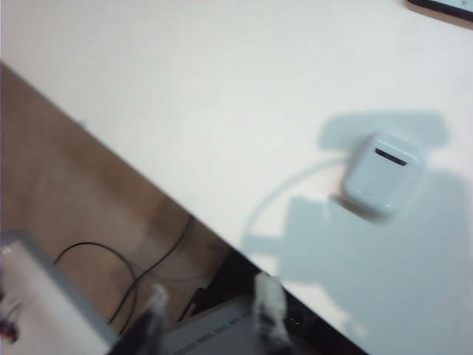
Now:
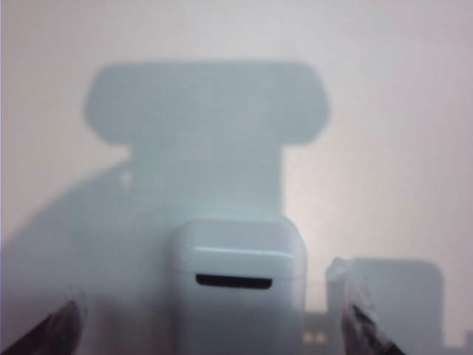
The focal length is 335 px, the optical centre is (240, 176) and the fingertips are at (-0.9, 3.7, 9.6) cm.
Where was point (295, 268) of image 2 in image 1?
[418, 165]
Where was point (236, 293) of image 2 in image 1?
[388, 162]
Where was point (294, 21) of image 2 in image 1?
out of view
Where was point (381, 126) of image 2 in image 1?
out of view
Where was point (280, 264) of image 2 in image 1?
[412, 160]
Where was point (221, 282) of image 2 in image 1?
[384, 156]
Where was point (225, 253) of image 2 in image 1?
[391, 146]
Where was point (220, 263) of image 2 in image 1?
[387, 148]
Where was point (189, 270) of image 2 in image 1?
[374, 145]
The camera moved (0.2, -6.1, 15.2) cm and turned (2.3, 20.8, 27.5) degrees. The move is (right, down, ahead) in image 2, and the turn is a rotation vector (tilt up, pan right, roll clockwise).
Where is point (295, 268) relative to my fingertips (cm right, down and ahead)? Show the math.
Match in image 1: (418, 165)
Lens distortion: small
Without the rotation = (418, 165) rotated by (-2.3, -20.8, -27.5) degrees = (267, 133)
Parallax in y = 133 - 268 = -135 px
Pixels from centre = 133 - 176 = -43 px
Depth = (focal length * move down - pixels from centre * move ahead) / parallax = (335 * (-6.1) - (-43) * 15.2) / (-135) = (-2043.5 - (-653.6)) / (-135) = -1389.9 / (-135) = 10.3 cm
Right of the camera = (x - centre x) * depth / focal length = (295 - 240) * 10.3 / 335 = 1.7 cm
Down from the camera = (y - centre y) * depth / focal length = (268 - 176) * 10.3 / 335 = 2.8 cm
Offset = (right, down, depth) - fingertips = (1.7, 2.8, 10.3) - (-0.9, 3.7, 9.6) = (2.6, -0.9, 0.7) cm
Is that point where the fingertips would close? maybe
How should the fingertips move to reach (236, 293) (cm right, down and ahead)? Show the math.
Match in image 1: (388, 162)
Lens distortion: small
Without the rotation = (388, 162) rotated by (-2.3, -20.8, -27.5) degrees = (244, 142)
Parallax in y = 142 - 293 = -151 px
Pixels from centre = 142 - 176 = -34 px
Depth = (focal length * move down - pixels from centre * move ahead) / parallax = (335 * (-6.1) - (-34) * 15.2) / (-151) = (-2043.5 - (-516.8)) / (-151) = -1526.7 / (-151) = 10.1 cm
Right of the camera = (x - centre x) * depth / focal length = (236 - 240) * 10.1 / 335 = -0.1 cm
Down from the camera = (y - centre y) * depth / focal length = (293 - 176) * 10.1 / 335 = 3.5 cm
Offset = (right, down, depth) - fingertips = (-0.1, 3.5, 10.1) - (-0.9, 3.7, 9.6) = (0.8, -0.2, 0.5) cm
Is that point where the fingertips would close? maybe
